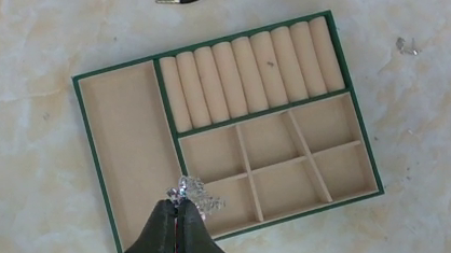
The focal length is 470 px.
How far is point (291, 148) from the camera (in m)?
0.386
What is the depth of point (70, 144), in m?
0.388
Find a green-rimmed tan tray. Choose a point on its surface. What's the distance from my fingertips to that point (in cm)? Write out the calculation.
Where the fingertips would meet: pixel (177, 213), depth ≈ 14.9 cm
Green-rimmed tan tray: pixel (228, 110), depth ≈ 37.4 cm
Ahead = object depth − fingertip depth = 37.4 − 14.9 = 22.5 cm
Right of the fingertips ≈ 4.1 cm
Down from the fingertips ≈ -5.3 cm
Distance = √(ahead² + right² + down²) = √(22.5² + 4.1² + (-5.3)²) = 23.5 cm
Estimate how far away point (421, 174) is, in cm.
39.2
